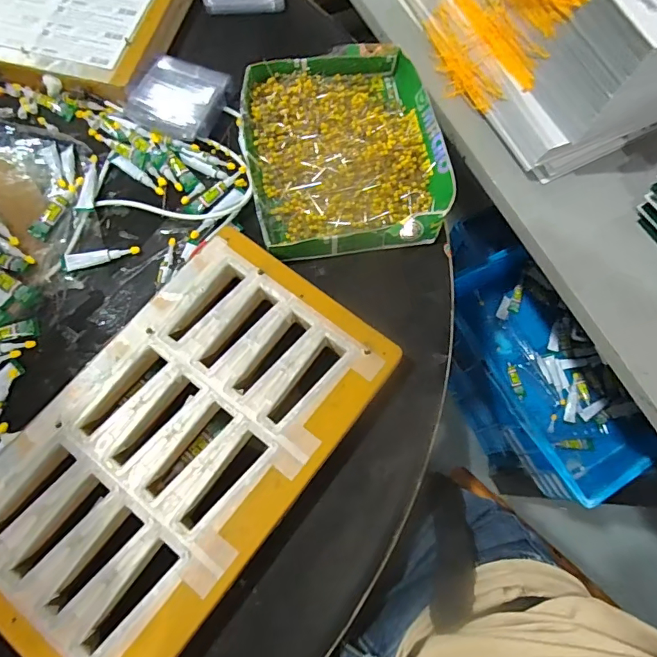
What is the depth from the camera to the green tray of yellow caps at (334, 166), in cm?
53.6
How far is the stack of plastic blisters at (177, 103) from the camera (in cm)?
56.3
